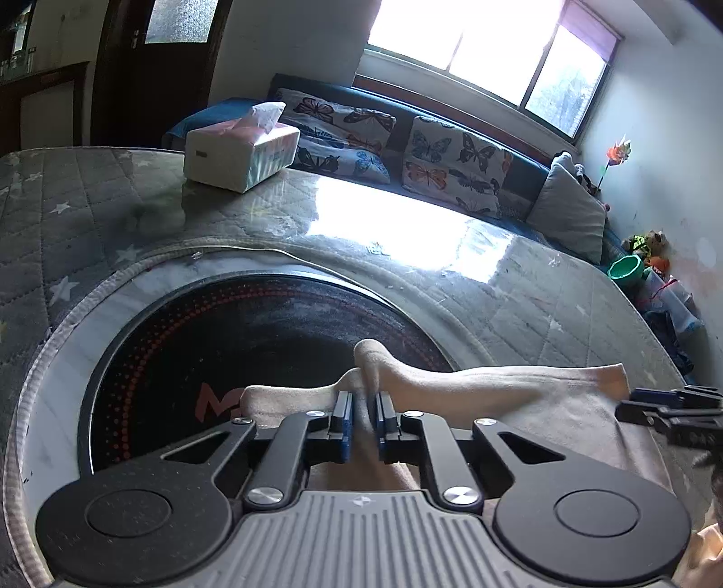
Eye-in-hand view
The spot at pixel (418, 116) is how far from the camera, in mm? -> It's 1517mm away.
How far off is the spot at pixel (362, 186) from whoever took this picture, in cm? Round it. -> 44cm.
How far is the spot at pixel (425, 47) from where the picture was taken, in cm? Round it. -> The depth is 190cm.
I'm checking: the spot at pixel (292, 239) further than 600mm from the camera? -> no
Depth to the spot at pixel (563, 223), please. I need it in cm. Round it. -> 179cm from the camera.
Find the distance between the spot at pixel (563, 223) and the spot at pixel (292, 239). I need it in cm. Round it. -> It's about 206cm.
